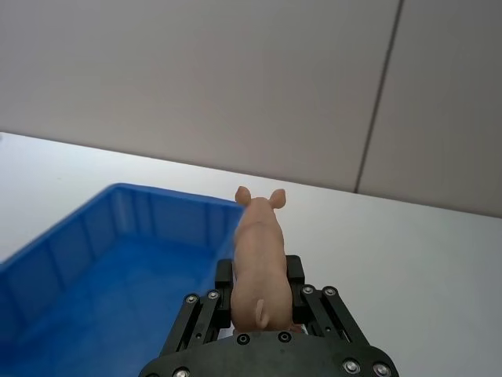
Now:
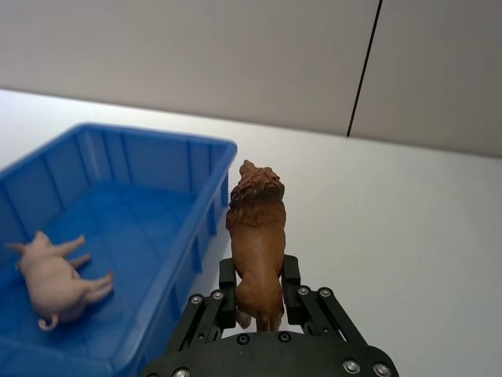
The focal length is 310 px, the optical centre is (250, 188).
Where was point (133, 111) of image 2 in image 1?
[158, 164]
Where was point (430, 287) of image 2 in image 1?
[429, 350]
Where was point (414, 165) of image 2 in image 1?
[419, 222]
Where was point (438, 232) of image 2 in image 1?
[440, 293]
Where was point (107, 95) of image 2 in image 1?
[135, 148]
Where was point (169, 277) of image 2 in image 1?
hidden
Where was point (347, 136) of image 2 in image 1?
[355, 192]
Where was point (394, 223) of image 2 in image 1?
[396, 282]
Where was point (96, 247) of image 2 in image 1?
[121, 297]
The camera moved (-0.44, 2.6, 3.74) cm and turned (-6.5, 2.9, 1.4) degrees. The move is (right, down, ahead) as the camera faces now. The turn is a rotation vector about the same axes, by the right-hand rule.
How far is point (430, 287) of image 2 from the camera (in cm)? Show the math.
Same point in image 1: (429, 350)
Lens distortion: small
Without the rotation = (429, 350) rotated by (6.5, -2.9, -1.4) degrees = (404, 300)
Parallax in x = 404 - 430 = -26 px
Pixels from centre = 404 - 250 = 154 px
Depth = (focal length * move right - pixels from centre * move ahead) / parallax = (310 * (-0.44) - 154 * 3.74) / (-26) = (-136.4 - 575.96) / (-26) = -712.36 / (-26) = 27.4 cm
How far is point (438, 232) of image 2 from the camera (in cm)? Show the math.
Same point in image 1: (440, 293)
Lens distortion: small
Without the rotation = (440, 293) rotated by (6.5, -2.9, -1.4) degrees = (416, 249)
Parallax in x = 416 - 438 = -22 px
Pixels from centre = 416 - 250 = 166 px
Depth = (focal length * move right - pixels from centre * move ahead) / parallax = (310 * (-0.44) - 166 * 3.74) / (-22) = (-136.4 - 620.84) / (-22) = -757.24 / (-22) = 34.4 cm
